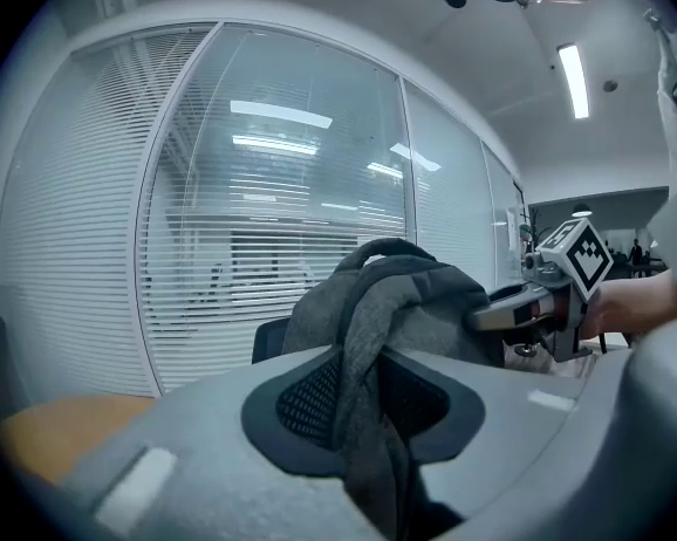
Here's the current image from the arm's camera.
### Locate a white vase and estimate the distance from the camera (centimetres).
I can't spot any white vase.

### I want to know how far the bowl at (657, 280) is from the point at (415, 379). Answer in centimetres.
I can't see the bowl here.

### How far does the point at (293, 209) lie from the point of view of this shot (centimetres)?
I'd say 56.0 centimeters.

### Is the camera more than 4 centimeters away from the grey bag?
Yes.

